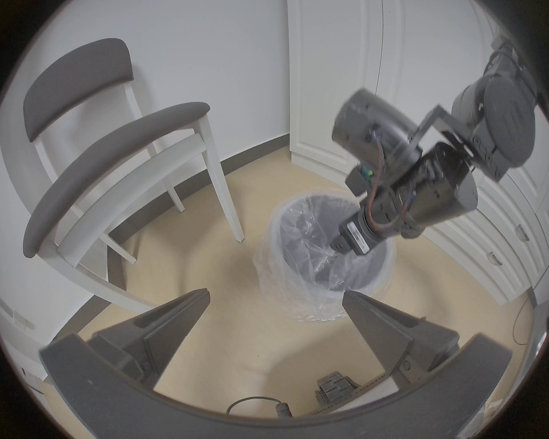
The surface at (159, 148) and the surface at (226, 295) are 0.654 m apart.
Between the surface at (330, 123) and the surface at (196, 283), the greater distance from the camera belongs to the surface at (330, 123).
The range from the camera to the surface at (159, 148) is 0.505 m.
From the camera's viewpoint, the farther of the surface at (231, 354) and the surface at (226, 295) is the surface at (226, 295).
